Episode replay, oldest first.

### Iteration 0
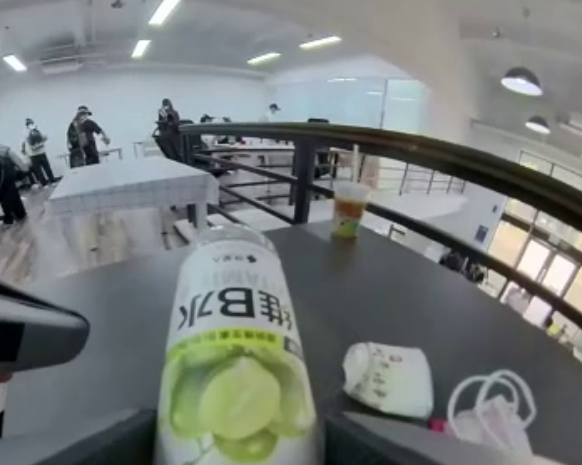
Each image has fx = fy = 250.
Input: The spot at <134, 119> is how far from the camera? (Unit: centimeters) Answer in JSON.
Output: {"result_cm": 568.8}
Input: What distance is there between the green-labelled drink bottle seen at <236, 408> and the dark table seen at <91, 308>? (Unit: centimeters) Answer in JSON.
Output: {"result_cm": 36.7}
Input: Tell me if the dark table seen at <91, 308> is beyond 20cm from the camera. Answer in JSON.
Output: {"result": true}
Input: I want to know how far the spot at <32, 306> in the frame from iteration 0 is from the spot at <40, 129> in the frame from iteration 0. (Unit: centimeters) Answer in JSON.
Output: {"result_cm": 746.2}

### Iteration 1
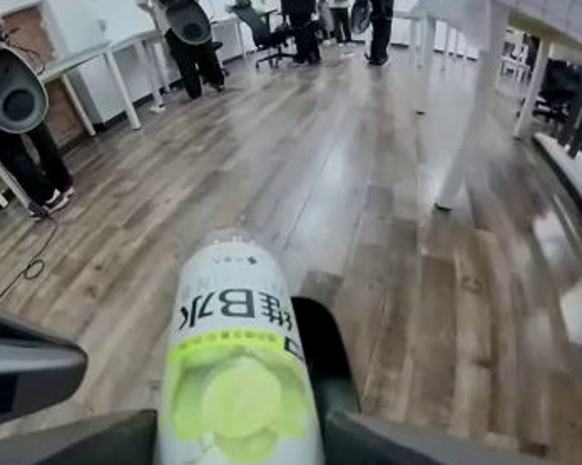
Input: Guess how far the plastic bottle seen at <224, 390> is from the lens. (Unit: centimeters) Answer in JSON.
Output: {"result_cm": 6.3}
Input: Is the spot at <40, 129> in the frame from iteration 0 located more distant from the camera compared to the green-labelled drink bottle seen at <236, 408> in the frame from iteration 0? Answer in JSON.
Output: {"result": true}
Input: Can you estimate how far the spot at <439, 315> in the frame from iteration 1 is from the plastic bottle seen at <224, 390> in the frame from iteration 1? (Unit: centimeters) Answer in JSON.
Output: {"result_cm": 66.7}

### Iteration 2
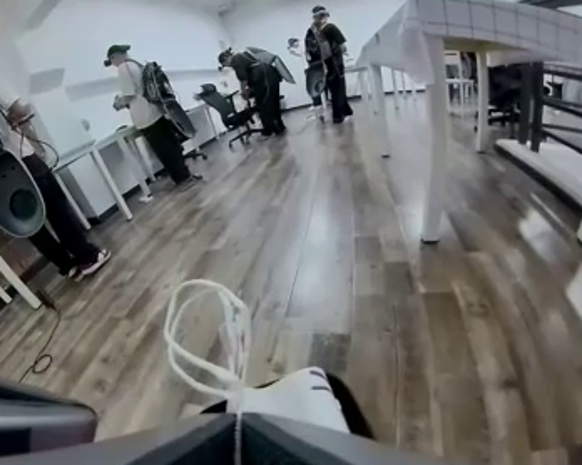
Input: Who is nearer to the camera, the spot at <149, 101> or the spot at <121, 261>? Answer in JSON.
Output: {"result": "spot at <121, 261>"}

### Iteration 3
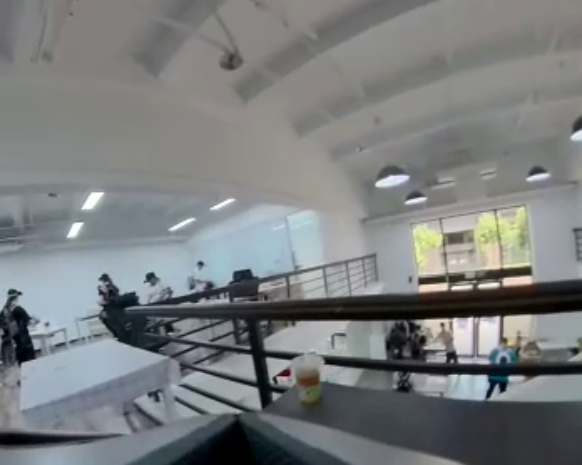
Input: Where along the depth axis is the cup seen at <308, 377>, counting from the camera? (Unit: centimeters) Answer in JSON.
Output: {"result_cm": 63.1}
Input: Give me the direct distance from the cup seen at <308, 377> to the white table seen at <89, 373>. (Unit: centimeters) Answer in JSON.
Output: {"result_cm": 122.2}
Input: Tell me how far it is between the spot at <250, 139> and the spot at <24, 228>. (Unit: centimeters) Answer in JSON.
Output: {"result_cm": 573.9}
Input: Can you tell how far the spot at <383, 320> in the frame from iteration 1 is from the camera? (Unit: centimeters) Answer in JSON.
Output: {"result_cm": 57.7}
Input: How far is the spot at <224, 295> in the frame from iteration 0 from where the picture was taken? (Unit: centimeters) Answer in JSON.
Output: {"result_cm": 9.5}
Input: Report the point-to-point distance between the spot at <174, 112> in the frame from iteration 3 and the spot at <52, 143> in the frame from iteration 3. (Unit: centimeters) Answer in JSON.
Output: {"result_cm": 153.3}
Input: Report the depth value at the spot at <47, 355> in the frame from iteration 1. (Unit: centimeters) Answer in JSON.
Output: {"result_cm": 7.3}
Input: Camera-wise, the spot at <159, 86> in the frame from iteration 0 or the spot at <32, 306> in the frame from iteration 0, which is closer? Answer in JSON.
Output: {"result": "spot at <32, 306> in the frame from iteration 0"}
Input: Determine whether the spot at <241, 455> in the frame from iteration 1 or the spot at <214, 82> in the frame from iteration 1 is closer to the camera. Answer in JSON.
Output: {"result": "spot at <241, 455> in the frame from iteration 1"}
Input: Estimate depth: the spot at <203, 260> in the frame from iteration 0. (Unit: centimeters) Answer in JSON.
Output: {"result_cm": 10.9}
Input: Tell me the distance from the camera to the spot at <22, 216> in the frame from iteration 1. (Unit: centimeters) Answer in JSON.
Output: {"result_cm": 113.7}
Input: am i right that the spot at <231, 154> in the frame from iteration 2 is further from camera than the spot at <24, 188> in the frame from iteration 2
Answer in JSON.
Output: {"result": true}
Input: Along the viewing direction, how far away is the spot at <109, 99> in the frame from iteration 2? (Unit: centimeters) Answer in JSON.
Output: {"result_cm": 259.1}
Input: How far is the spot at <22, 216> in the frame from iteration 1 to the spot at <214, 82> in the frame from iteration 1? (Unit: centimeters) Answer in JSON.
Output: {"result_cm": 212.9}
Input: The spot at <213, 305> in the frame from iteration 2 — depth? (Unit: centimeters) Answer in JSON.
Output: {"result_cm": 82.9}
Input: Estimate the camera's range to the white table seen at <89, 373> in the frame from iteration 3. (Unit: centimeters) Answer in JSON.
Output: {"result_cm": 94.5}
